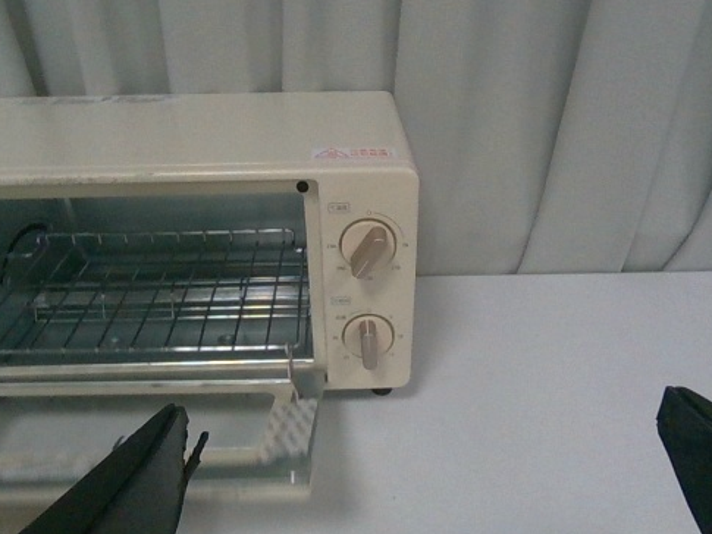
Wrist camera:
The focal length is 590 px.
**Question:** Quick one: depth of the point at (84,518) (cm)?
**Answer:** 7.1 cm

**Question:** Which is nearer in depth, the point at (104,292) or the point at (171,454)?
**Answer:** The point at (171,454)

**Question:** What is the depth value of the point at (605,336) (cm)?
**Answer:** 55.1 cm

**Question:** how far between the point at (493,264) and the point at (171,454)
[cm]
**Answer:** 57.6 cm

